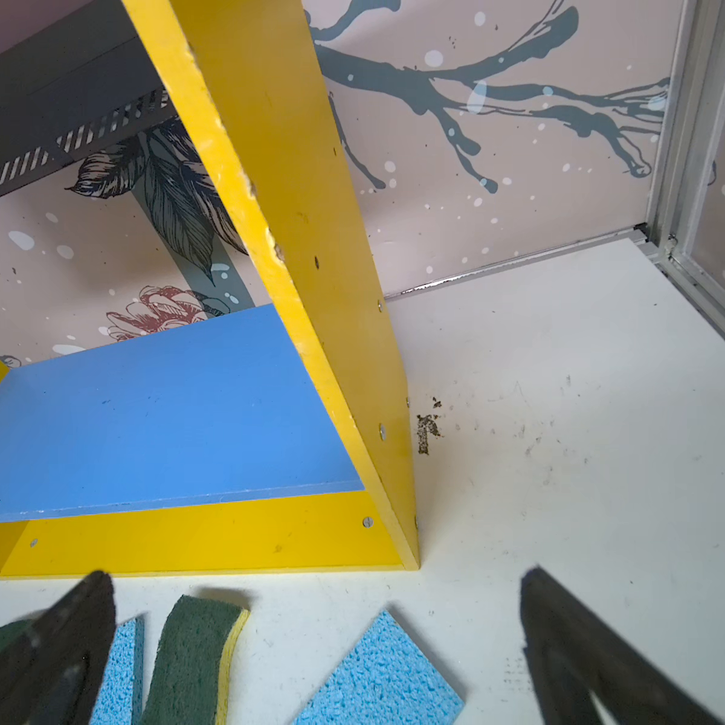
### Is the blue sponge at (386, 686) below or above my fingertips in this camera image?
below

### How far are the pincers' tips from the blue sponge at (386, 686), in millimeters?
263

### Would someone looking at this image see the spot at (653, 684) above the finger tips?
no

